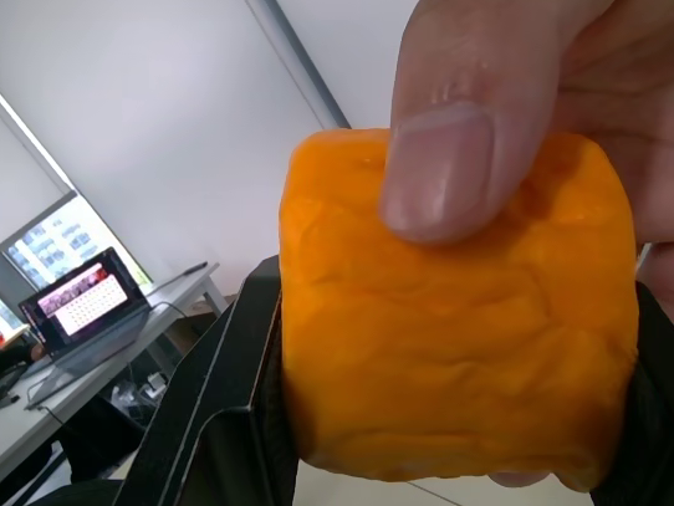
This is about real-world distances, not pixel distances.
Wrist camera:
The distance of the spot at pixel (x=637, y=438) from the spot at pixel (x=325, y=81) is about 938 millimetres.
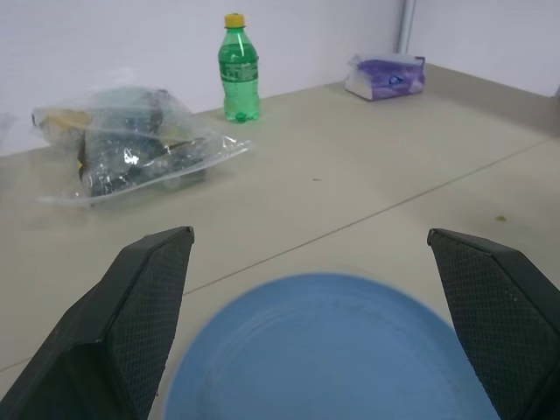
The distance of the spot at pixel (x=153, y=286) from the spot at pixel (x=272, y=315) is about 196 millimetres.
